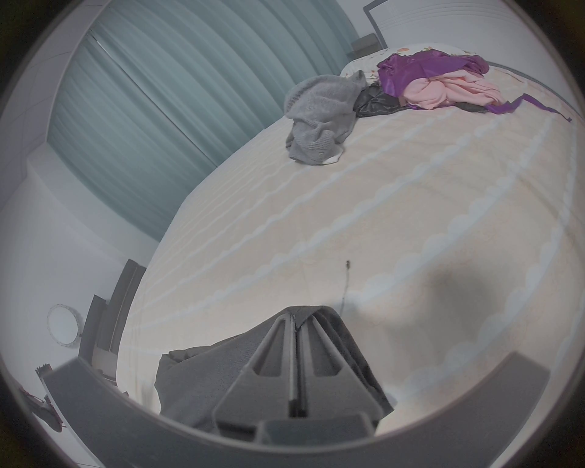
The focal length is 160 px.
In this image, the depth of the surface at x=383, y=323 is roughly 9.4cm.
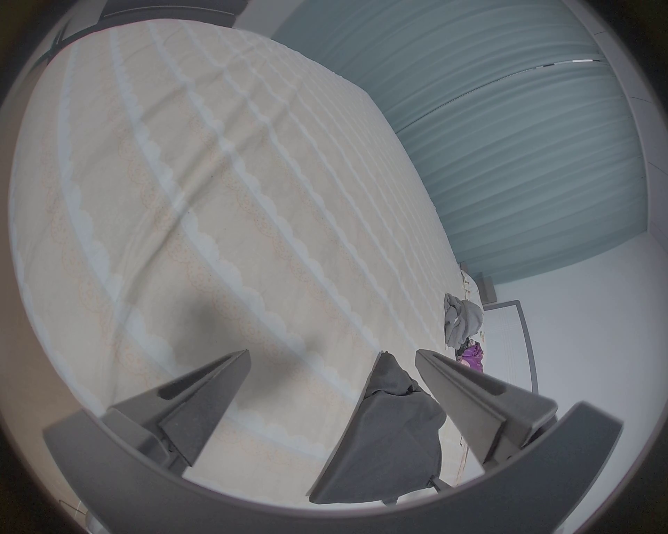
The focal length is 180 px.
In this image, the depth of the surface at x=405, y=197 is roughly 55.7cm.
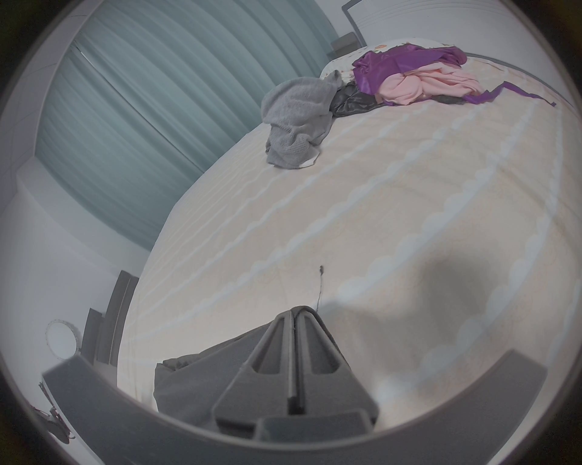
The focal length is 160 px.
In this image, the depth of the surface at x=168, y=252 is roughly 47.0cm.
